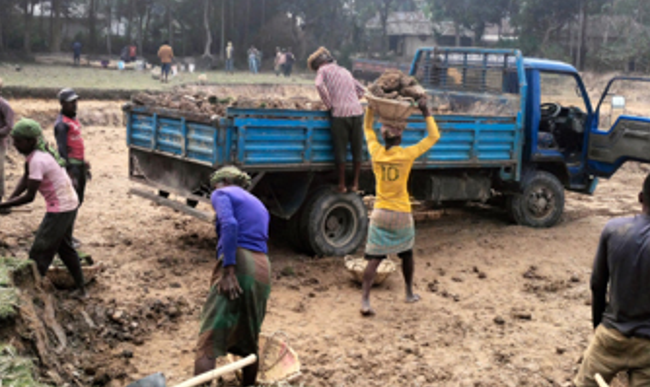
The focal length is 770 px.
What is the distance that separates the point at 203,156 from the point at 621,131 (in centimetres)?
567

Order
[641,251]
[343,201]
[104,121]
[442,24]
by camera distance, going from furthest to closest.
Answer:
[442,24] > [104,121] > [343,201] > [641,251]

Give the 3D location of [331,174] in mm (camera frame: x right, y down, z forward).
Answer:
(77, -216, 8435)

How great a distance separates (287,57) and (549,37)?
50.1ft

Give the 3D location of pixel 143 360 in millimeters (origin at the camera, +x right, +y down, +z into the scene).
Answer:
(-1309, 1204, 5545)

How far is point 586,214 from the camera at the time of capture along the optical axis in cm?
1140

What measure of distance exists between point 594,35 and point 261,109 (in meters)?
39.9

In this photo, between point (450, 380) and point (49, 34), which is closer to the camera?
point (450, 380)

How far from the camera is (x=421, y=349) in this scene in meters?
5.97

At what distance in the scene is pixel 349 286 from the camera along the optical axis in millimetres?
7525

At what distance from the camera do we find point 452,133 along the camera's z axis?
9.06 metres

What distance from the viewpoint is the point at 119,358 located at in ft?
18.1

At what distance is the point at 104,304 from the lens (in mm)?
6522

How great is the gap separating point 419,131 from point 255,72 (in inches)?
1211

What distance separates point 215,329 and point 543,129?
7183mm

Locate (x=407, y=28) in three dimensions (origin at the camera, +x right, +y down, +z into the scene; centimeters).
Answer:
(569, -1136, 5235)

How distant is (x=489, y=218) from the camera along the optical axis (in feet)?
35.2

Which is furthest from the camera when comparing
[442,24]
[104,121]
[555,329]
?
[442,24]

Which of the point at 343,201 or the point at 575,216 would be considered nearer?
the point at 343,201

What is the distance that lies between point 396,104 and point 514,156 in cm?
345

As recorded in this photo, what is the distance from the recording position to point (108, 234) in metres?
8.86

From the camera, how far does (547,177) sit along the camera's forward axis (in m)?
10.3

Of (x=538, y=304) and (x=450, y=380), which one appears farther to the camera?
(x=538, y=304)
